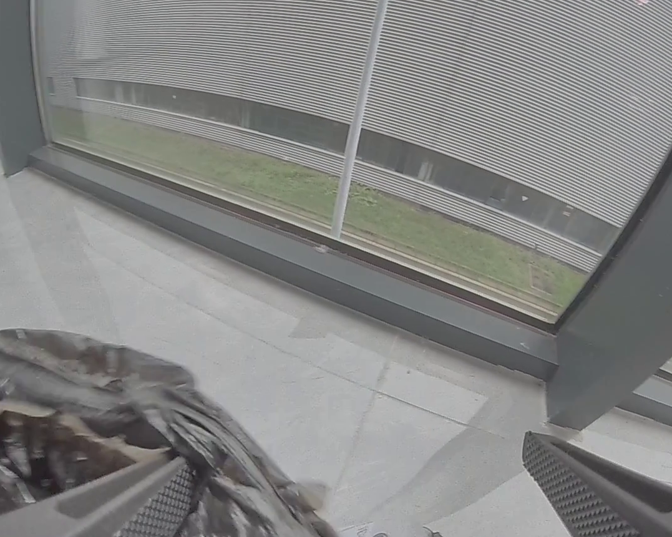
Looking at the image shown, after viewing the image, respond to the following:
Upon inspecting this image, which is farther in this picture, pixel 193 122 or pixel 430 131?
pixel 193 122

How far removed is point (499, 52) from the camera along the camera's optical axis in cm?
31.3

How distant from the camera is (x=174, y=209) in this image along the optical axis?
1.936 ft

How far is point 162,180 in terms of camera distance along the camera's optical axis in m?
0.65

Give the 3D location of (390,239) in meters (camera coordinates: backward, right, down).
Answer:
(-0.518, 0.088, -0.048)

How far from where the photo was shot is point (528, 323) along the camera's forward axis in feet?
1.47

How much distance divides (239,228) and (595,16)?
60.4 cm

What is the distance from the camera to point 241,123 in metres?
0.51

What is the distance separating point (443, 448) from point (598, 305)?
0.27 metres

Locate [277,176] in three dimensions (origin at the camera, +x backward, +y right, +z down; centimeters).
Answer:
(-54.0, -10.1, -15.6)

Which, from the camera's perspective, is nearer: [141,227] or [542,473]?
[542,473]

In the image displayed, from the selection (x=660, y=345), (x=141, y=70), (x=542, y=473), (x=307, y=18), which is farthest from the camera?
(x=141, y=70)

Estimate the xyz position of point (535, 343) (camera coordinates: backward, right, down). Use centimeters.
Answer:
(-41.2, 29.0, 11.0)

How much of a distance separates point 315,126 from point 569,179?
36.6 cm

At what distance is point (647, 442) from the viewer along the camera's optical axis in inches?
12.33

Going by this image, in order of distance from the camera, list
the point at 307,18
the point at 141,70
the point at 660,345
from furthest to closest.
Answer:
the point at 141,70, the point at 307,18, the point at 660,345

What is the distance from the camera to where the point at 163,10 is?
0.44 meters

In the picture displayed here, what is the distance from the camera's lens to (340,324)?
0.47 meters

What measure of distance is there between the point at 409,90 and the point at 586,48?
0.23 meters

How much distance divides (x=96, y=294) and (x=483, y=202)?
610 millimetres

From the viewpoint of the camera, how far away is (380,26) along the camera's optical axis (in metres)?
0.35

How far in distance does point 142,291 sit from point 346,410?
36.4cm

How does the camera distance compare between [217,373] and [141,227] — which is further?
[141,227]
